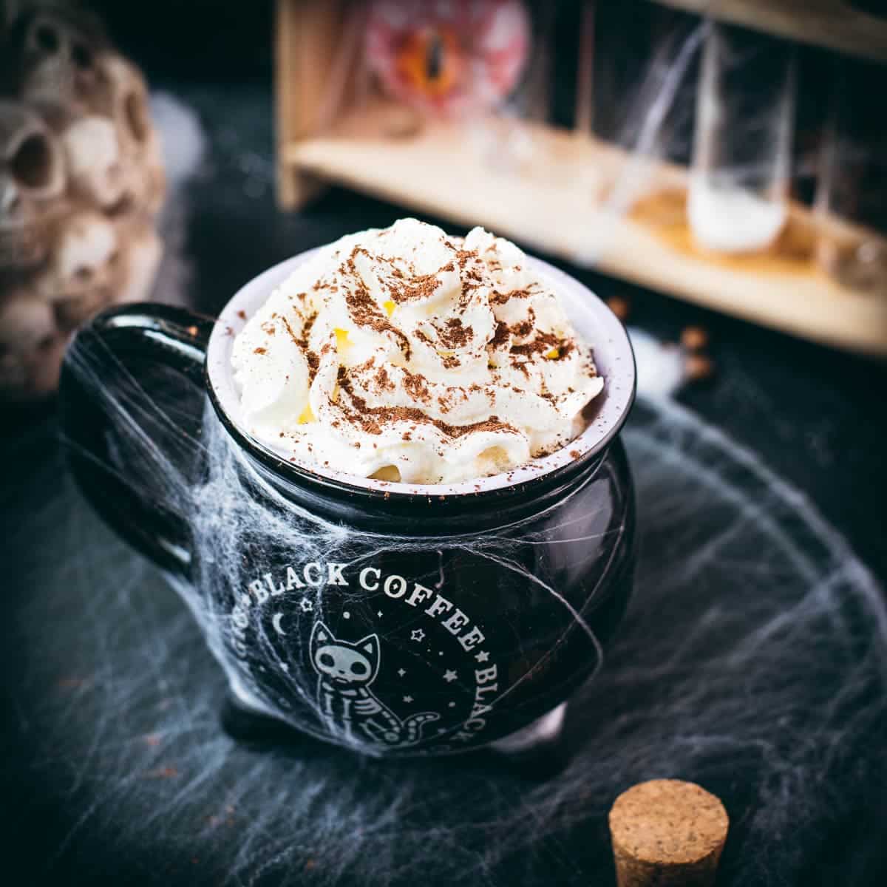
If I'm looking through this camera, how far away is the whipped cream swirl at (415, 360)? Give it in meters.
0.379 meters
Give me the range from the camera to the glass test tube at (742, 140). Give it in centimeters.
61.8 centimeters
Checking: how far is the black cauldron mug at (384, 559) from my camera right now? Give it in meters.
0.364 meters
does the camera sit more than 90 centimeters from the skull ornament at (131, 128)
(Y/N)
N
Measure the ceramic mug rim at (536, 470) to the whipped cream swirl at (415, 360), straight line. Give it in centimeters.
4.0 centimeters
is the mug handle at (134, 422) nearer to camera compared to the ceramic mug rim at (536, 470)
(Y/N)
N
